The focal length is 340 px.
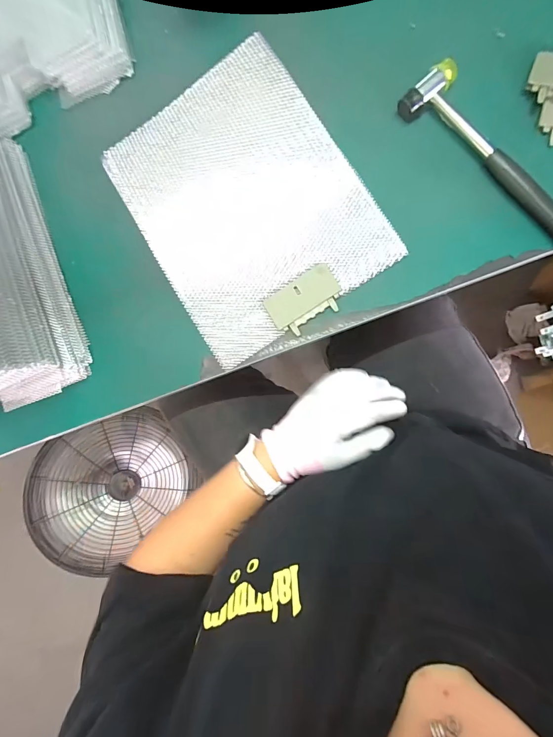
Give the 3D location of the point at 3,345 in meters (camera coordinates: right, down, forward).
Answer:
(-0.283, -0.024, 0.356)

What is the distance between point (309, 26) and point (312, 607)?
1.952ft

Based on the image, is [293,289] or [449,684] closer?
[449,684]

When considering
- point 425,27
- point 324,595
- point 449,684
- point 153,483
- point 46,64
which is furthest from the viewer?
point 153,483

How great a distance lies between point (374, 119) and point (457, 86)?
89 mm

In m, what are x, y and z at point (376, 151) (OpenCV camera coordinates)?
(0.117, -0.254, 0.401)

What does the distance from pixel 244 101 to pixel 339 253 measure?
224 millimetres

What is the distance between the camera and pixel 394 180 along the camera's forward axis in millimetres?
403

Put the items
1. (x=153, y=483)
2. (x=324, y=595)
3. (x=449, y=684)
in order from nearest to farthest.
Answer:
(x=449, y=684) → (x=324, y=595) → (x=153, y=483)

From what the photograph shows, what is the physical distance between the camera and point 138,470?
962mm

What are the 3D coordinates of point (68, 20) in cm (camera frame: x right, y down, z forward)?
(-24.5, -41.1, 40.5)

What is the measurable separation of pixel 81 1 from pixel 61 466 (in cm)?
90.1

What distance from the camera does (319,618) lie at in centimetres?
22.5

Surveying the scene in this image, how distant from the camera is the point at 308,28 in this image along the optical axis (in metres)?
0.408

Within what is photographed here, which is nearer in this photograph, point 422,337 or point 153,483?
point 422,337

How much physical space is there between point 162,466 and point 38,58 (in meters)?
0.872

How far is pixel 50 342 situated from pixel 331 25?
50.2 centimetres

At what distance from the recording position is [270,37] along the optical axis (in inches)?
16.29

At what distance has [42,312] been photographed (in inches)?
16.57

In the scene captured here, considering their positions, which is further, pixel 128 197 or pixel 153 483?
pixel 153 483

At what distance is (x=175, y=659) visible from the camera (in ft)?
0.766

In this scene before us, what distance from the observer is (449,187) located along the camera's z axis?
385mm

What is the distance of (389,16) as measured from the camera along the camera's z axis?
0.386 meters
